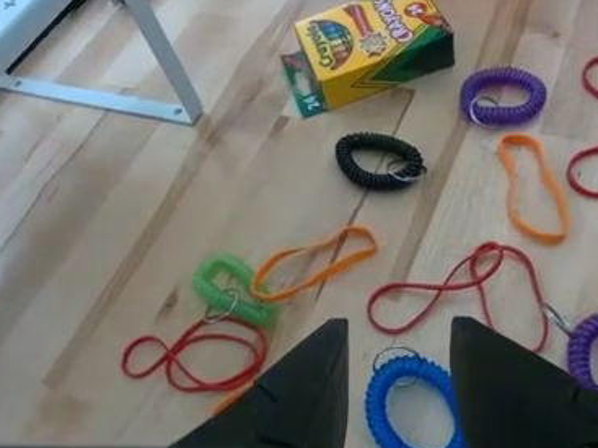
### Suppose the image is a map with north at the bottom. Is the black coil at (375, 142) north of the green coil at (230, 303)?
no

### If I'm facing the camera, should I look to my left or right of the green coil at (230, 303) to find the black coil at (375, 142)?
left

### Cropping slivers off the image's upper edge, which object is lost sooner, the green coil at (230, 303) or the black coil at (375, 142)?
the black coil

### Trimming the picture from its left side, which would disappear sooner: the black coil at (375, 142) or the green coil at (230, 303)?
the green coil

